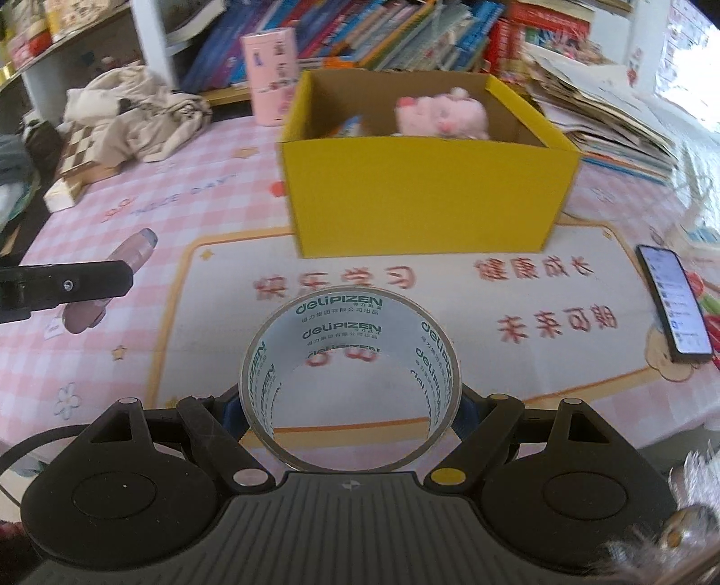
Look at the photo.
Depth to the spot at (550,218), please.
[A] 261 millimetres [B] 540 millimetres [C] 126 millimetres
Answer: A
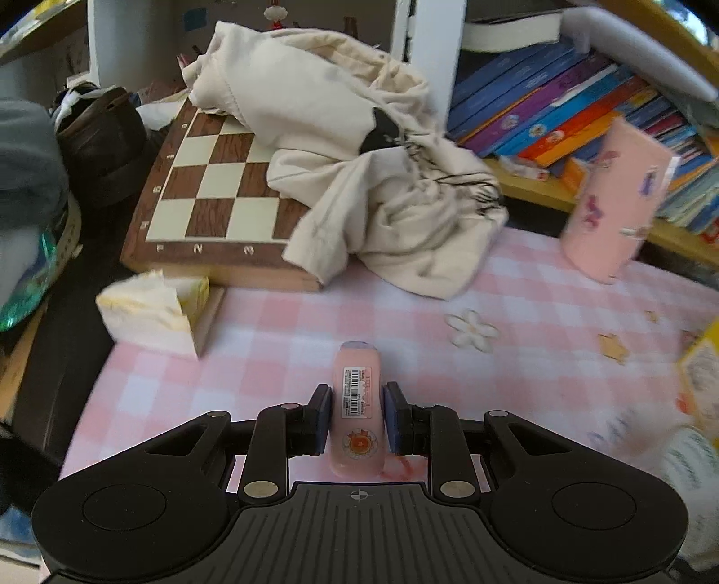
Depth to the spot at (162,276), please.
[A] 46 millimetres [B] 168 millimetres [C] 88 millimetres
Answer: B
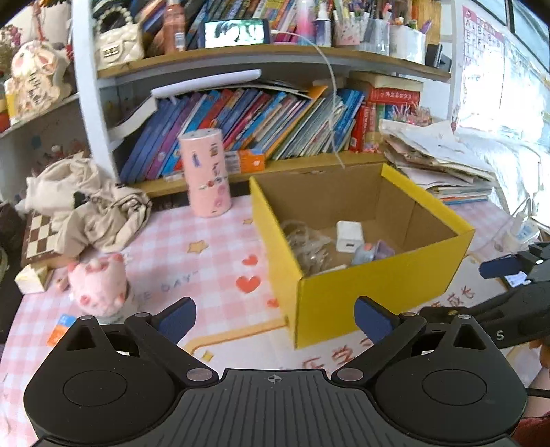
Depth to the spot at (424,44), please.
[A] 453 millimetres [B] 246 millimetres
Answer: A
